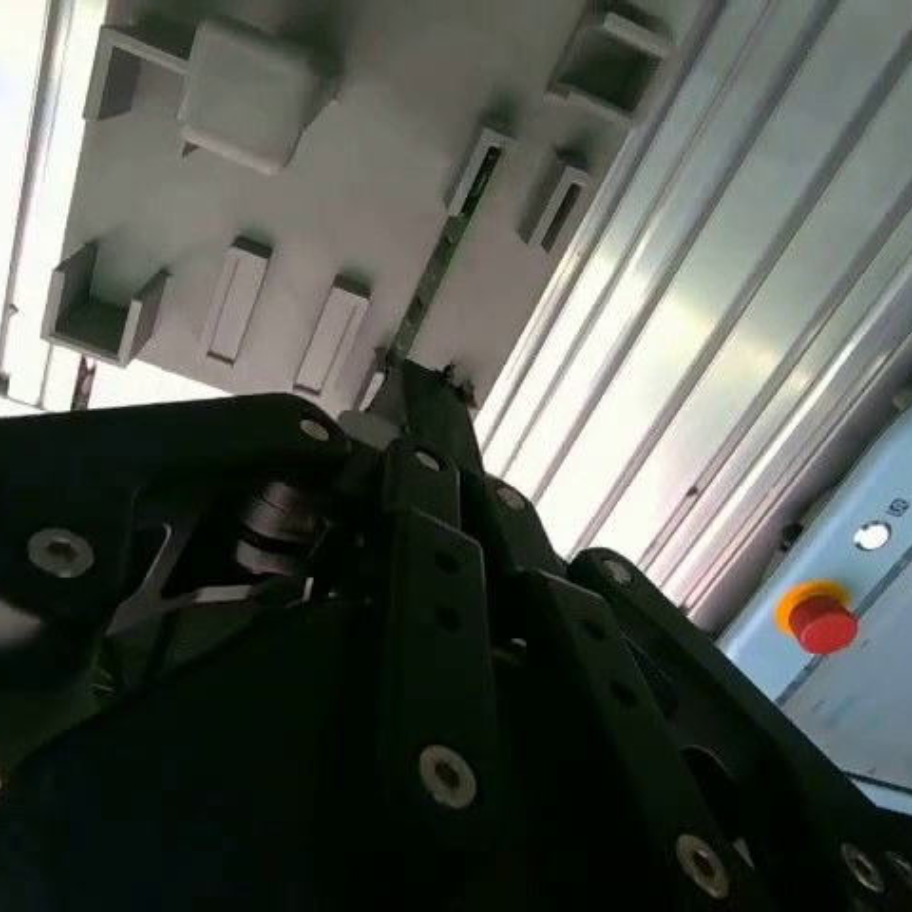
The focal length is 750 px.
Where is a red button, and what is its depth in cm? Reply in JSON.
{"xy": [823, 626], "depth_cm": 36.8}
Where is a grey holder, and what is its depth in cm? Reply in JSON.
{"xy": [105, 331], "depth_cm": 33.1}
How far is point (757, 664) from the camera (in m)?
0.41
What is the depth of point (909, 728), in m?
0.44
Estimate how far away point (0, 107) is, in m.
0.31
